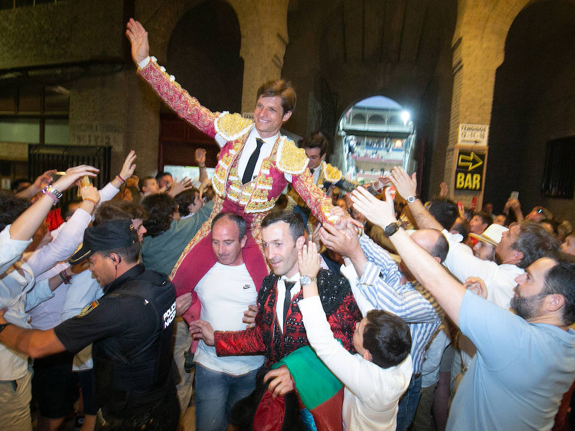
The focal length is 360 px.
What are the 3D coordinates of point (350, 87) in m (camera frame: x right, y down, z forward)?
(2.68, -5.33, 14.53)

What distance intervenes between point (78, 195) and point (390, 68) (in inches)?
473

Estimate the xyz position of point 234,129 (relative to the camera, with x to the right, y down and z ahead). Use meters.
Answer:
(-0.39, -0.66, 2.77)

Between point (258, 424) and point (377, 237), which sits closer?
point (258, 424)

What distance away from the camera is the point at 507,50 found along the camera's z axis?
10338 millimetres

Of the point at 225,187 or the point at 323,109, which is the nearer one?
the point at 225,187

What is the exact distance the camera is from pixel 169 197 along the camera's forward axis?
3.28m

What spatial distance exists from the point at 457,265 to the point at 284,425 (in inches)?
59.6

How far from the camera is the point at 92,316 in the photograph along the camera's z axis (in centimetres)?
185

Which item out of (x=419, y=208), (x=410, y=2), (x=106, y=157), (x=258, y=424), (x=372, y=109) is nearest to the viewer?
(x=258, y=424)

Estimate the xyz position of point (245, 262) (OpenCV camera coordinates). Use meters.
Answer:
(-0.30, 0.35, 2.66)

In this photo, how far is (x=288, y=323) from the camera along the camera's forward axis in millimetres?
2041

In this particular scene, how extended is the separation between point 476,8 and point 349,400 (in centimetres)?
726

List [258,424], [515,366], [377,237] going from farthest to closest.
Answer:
1. [377,237]
2. [258,424]
3. [515,366]

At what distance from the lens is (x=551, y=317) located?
4.82ft

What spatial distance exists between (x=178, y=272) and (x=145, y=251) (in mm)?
782

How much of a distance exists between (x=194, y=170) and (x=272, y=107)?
24.0 feet

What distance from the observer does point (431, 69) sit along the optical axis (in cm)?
1270

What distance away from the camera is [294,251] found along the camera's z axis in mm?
2113

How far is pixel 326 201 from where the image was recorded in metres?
2.37

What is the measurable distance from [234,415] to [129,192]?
4.77m

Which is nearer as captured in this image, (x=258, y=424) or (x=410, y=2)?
(x=258, y=424)

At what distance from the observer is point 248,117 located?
6759 millimetres
